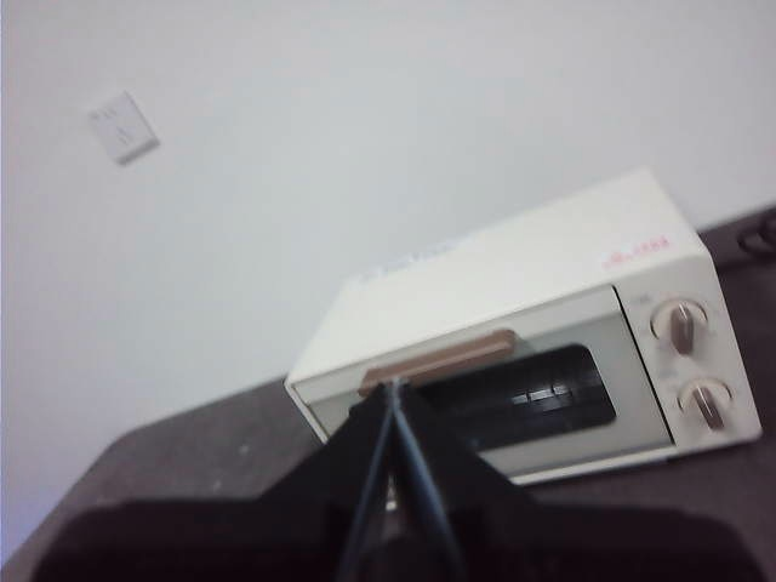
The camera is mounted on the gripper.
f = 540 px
Tell me whether the oven at column 546, row 329 sits left of the fingers. Return JSON. Answer: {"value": false}
What forward distance along the approach axis separates the fingertips from the oven at column 546, row 329 in cm? Return JSON. Answer: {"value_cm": 26.6}
